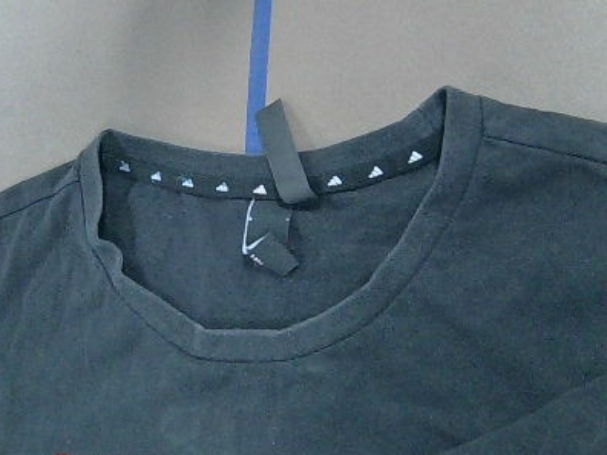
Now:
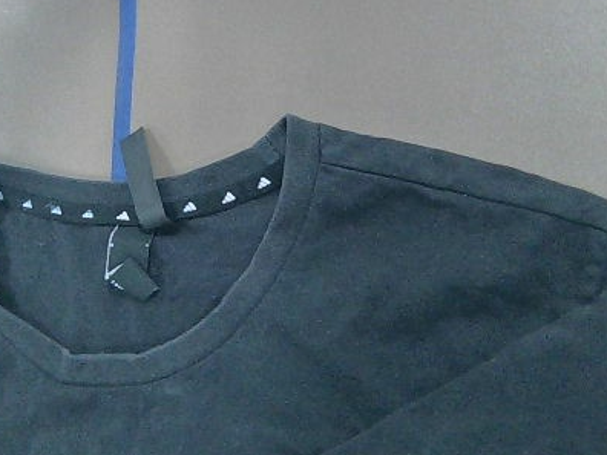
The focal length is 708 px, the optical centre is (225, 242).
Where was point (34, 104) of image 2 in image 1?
[161, 75]
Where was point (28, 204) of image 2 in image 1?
[157, 176]
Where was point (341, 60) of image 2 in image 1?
[500, 31]
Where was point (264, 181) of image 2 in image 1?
[415, 155]
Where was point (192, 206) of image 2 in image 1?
[337, 180]
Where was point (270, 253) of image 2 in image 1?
[423, 229]
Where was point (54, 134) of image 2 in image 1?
[183, 105]
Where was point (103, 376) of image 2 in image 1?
[239, 352]
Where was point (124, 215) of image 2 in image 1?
[262, 188]
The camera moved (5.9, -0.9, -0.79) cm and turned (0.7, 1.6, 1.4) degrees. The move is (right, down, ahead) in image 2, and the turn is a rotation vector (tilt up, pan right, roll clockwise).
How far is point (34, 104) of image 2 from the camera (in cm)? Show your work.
In image 1: (161, 75)
Lens distortion: small
Corrected for the turn = (161, 75) rotated by (-0.7, -1.6, -1.4) degrees = (137, 85)
Shift in x = 137 − 34 = 103 px
Pixels from centre = 137 − 225 = -88 px
Depth = (focal length × move right − pixels from centre × move ahead) ÷ shift = (708 × 5.9 − (-88) × (-0.79)) ÷ 103 = (4177.2 − 69.52) ÷ 103 = 4107.68 ÷ 103 = 39.9 cm
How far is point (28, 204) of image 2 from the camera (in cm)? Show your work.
In image 1: (157, 176)
Lens distortion: small
Corrected for the turn = (157, 176) rotated by (-0.7, -1.6, -1.4) degrees = (136, 186)
Shift in x = 136 − 28 = 108 px
Pixels from centre = 136 − 225 = -89 px
Depth = (focal length × move right − pixels from centre × move ahead) ÷ shift = (708 × 5.9 − (-89) × (-0.79)) ÷ 108 = (4177.2 − 70.31) ÷ 108 = 4106.89 ÷ 108 = 38.0 cm
